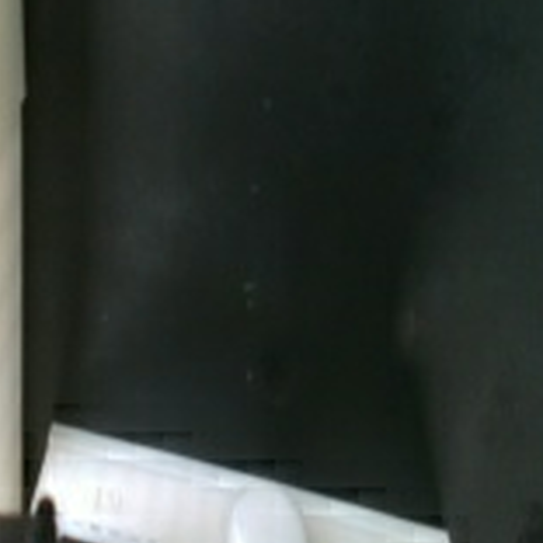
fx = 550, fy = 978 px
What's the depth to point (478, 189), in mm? 130 millimeters
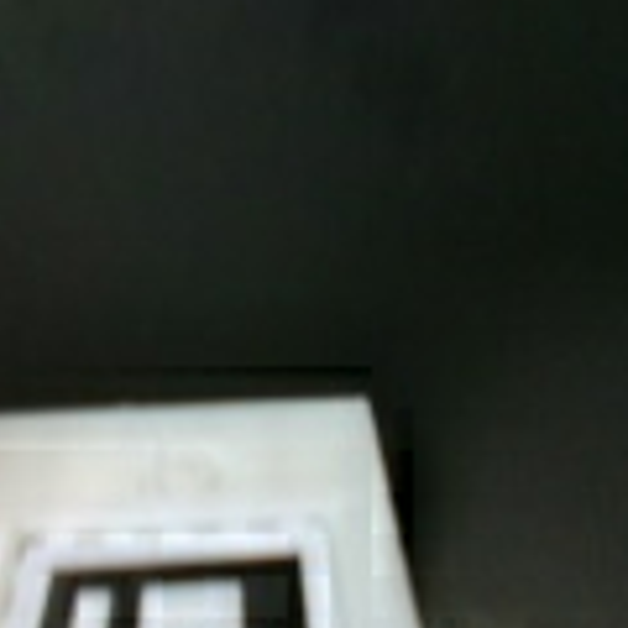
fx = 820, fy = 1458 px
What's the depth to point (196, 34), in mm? 84 millimeters
